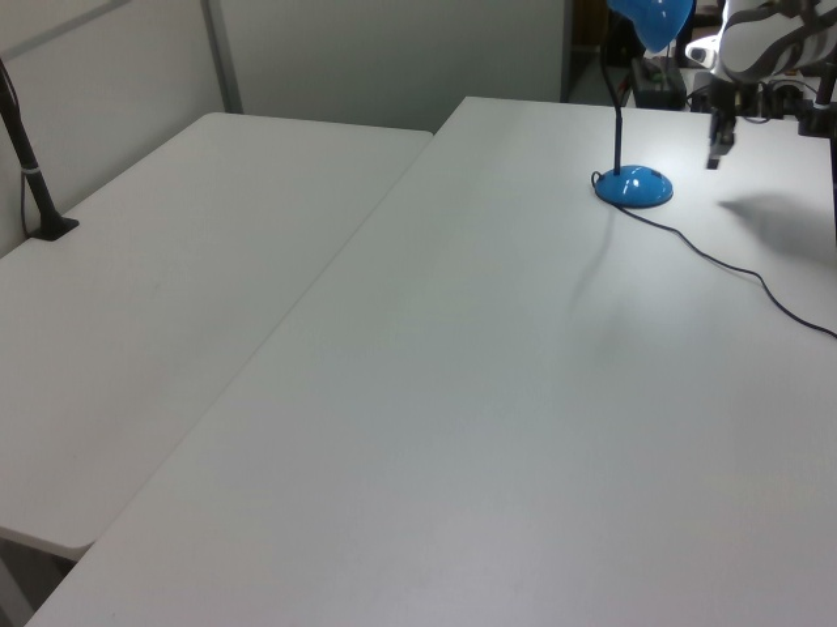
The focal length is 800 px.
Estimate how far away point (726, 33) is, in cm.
113.1
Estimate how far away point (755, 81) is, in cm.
113.5
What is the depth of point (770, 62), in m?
1.10
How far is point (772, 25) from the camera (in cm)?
107.1
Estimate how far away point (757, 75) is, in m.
1.12
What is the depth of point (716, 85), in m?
1.29
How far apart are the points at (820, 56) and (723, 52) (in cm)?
14.9
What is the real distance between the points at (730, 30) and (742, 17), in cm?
2.2
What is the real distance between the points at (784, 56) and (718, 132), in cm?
24.6
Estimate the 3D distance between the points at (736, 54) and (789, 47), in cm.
7.0
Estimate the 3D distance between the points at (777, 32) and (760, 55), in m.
0.04
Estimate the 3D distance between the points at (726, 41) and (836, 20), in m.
0.15
